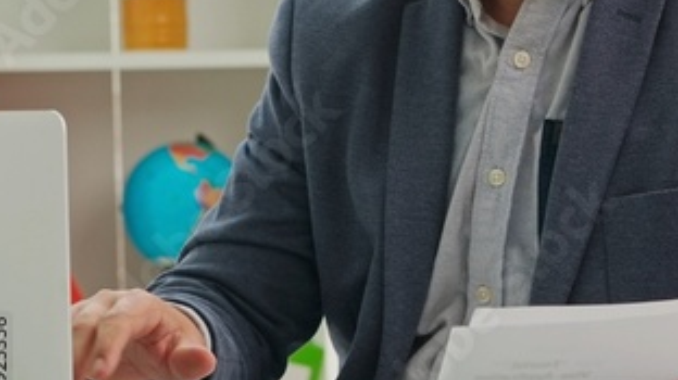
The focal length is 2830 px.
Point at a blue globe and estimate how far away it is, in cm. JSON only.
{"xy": [172, 196], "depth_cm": 421.3}
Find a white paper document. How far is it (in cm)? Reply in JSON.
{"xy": [585, 372], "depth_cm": 189.9}
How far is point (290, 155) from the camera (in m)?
2.60
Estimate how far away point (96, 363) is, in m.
2.06
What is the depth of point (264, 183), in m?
2.60
